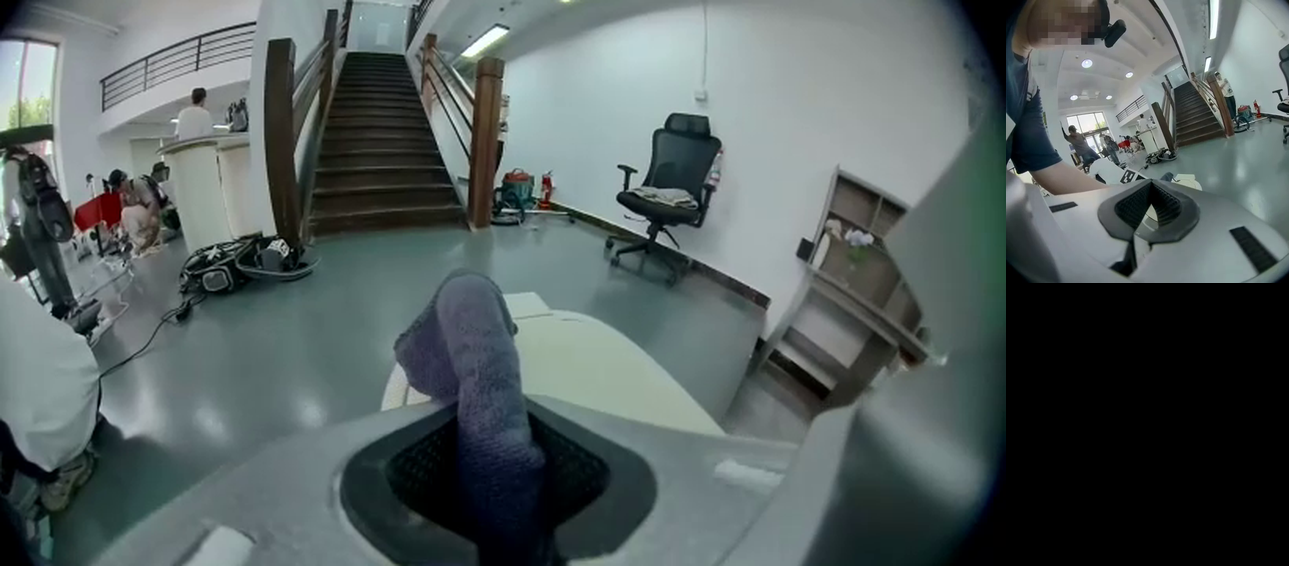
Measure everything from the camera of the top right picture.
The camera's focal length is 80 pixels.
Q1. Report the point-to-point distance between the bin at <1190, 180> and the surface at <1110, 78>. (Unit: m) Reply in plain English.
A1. Taking depth into account, the bin at <1190, 180> and the surface at <1110, 78> are 7.44 meters apart.

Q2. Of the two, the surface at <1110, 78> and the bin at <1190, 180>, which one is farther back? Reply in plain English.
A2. Checking the surface at <1110, 78> against the bin at <1190, 180>, the farther from the camera turns out to be the surface at <1110, 78>.

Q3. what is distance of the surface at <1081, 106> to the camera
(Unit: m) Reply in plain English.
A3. In this image, the depth of the surface at <1081, 106> is roughly 5.46 meters.

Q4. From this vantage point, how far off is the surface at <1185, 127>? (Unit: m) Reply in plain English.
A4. Measured from the camera, the surface at <1185, 127> is 2.28 meters away.

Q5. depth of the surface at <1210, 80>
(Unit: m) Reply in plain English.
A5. The range from the camera to the surface at <1210, 80> is 1.13 meters.

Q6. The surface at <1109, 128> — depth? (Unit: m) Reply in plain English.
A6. Measured from the camera, the surface at <1109, 128> is 7.87 meters away.

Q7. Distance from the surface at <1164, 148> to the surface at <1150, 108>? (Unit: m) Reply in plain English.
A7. The direct distance between the surface at <1150, 108> and the surface at <1164, 148> works out to 1.23 meters.

